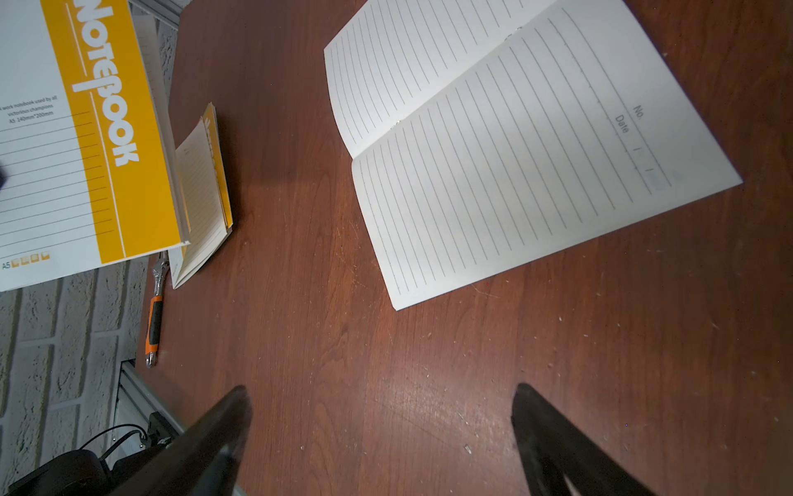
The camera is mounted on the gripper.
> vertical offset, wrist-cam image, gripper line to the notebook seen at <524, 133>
6.8 centimeters up
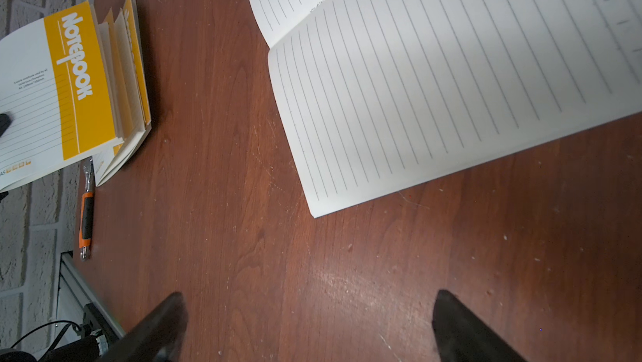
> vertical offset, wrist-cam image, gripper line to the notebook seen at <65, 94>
1.1 centimeters up
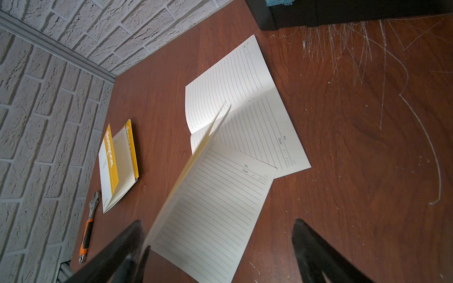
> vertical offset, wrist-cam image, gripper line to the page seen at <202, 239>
18.9 centimeters down
